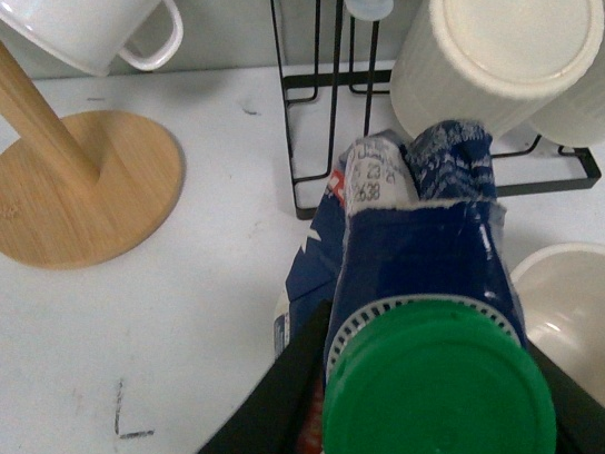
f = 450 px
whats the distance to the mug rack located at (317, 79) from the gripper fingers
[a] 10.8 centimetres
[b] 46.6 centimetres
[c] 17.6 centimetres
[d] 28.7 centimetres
d
